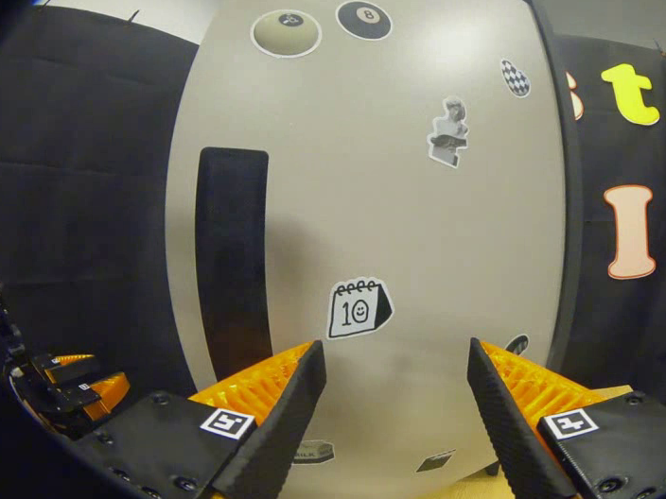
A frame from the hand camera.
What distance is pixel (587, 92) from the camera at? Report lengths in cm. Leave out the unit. 52
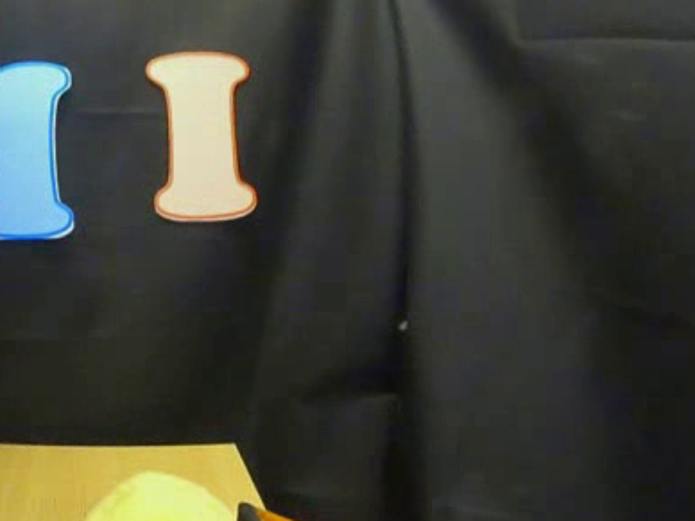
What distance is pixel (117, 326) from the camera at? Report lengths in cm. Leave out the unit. 77
